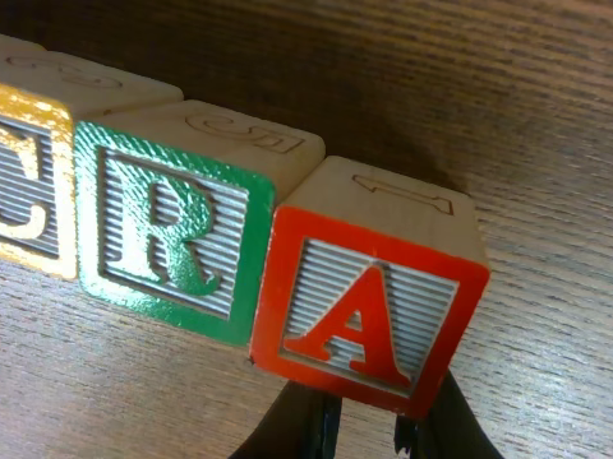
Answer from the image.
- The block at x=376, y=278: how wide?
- 3 centimeters.
